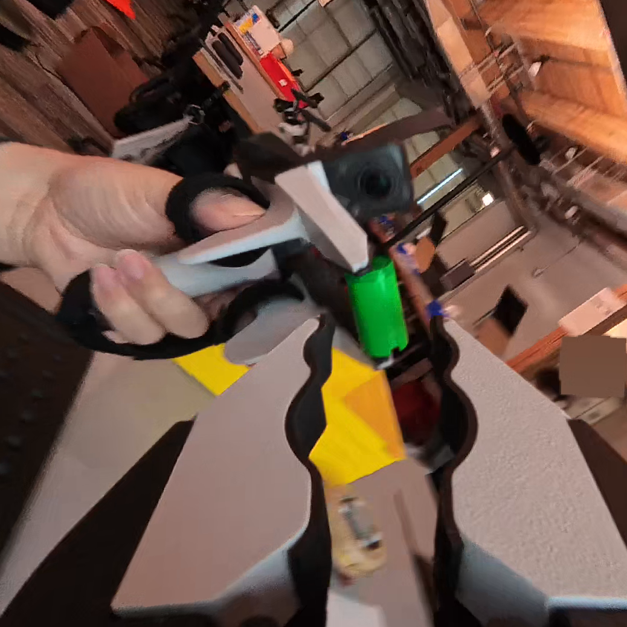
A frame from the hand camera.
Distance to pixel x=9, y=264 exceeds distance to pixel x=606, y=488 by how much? 205 mm.
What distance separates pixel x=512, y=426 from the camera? 84 mm.
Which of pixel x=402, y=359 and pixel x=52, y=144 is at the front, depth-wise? Pixel x=52, y=144.
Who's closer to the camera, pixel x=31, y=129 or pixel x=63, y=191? Pixel x=63, y=191.
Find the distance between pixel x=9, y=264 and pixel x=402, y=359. 3321 mm.
